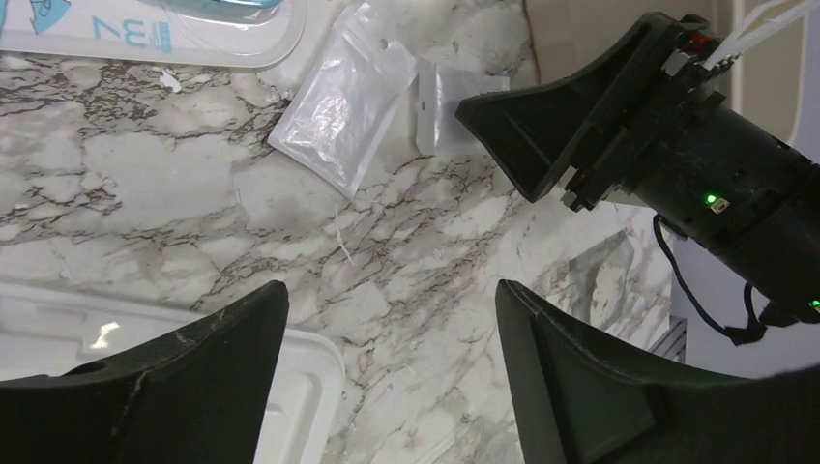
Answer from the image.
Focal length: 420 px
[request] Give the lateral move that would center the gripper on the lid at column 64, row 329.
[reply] Should be 5.0in to the left.
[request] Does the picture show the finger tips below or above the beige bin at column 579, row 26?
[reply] In the picture, the finger tips are below the beige bin at column 579, row 26.
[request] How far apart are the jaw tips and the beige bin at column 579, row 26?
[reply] Estimated at 10.3in.
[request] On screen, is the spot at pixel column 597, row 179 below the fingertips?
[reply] No.
